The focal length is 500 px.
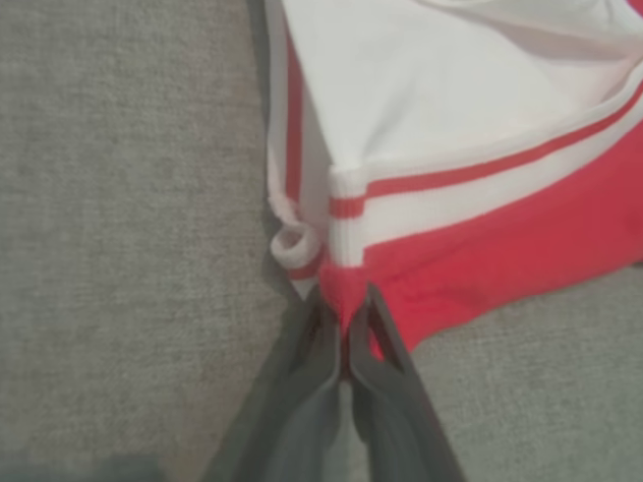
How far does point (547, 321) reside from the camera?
12.9cm

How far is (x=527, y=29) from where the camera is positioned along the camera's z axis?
5.62 inches

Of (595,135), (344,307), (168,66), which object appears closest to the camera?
(344,307)

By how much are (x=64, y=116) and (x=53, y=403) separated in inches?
2.26

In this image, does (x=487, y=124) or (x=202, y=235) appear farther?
(x=487, y=124)

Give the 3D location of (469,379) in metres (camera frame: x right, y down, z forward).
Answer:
(0.035, 0.033, 0.115)

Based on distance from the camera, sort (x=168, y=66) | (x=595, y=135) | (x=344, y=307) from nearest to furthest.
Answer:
(x=344, y=307), (x=168, y=66), (x=595, y=135)

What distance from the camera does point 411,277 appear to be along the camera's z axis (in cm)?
11.8

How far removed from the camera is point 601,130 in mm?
147

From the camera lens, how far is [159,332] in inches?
3.85

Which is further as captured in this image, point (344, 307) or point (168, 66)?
point (168, 66)

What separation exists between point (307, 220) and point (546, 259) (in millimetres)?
68

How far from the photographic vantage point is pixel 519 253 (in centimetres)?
12.9

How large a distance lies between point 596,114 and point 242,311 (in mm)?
119

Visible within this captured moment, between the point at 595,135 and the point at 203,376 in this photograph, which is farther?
the point at 595,135

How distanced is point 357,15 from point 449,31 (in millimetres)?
28

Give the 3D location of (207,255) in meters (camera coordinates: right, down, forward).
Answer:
(-0.024, 0.003, 0.106)

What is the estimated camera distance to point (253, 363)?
0.333 ft

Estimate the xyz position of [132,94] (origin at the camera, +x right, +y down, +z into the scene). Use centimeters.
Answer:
(-4.1, -3.2, 11.3)

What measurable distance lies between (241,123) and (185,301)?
4.5cm

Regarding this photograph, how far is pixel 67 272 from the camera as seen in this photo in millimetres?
96

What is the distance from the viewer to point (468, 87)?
0.131 meters

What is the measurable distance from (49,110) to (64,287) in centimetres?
3.8
